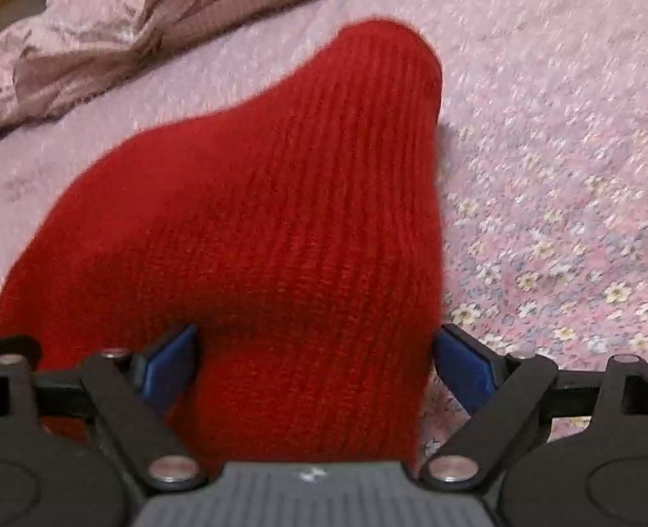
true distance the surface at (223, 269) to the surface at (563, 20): 37.1 cm
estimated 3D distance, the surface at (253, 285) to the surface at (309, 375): 3.0 cm
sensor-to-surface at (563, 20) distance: 33.6 cm
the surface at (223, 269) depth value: 14.0 cm
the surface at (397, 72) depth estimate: 21.0 cm
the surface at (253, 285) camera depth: 13.6 cm
